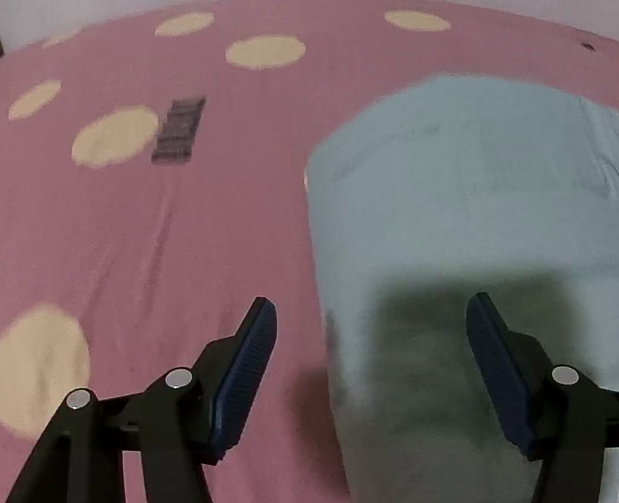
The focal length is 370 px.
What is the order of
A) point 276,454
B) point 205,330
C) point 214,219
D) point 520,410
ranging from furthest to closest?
point 214,219 → point 205,330 → point 276,454 → point 520,410

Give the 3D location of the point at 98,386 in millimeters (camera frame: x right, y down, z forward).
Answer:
(-132, 86, 193)

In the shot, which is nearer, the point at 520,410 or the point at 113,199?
the point at 520,410

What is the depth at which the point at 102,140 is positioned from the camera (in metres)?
0.354

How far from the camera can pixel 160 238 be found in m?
0.263

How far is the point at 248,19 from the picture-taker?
53.6cm

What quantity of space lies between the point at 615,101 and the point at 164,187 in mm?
625

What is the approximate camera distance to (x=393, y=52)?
446mm

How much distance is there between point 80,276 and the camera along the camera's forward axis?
24.5cm

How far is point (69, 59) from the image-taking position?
20.70 inches

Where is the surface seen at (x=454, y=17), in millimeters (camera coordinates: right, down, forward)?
(255, -426, 541)

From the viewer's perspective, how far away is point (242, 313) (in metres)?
0.225

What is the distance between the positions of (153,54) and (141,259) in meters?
0.400

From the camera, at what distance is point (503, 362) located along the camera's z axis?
0.080 meters

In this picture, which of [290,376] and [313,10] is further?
[313,10]

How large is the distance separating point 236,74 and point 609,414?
1.537 ft

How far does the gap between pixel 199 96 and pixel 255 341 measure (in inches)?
14.60

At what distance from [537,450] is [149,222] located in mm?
282

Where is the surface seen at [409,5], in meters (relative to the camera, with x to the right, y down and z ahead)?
(0.176, -0.463, 0.572)

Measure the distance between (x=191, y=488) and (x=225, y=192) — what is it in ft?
0.848

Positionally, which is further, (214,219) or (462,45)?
(462,45)

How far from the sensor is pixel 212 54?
18.09 inches

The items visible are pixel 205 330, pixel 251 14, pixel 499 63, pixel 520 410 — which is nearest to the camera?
pixel 520 410
